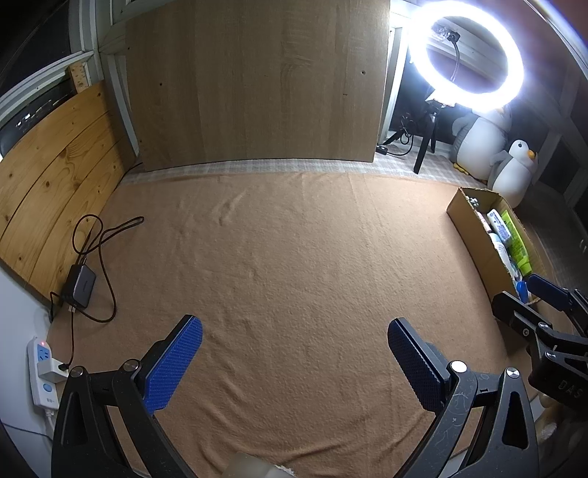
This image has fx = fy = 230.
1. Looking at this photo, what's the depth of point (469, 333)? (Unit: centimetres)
27.1 cm
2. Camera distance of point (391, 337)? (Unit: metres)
0.096 m
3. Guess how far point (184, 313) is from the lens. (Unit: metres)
0.287 m
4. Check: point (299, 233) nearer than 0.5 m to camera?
yes
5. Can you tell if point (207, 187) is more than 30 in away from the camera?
no
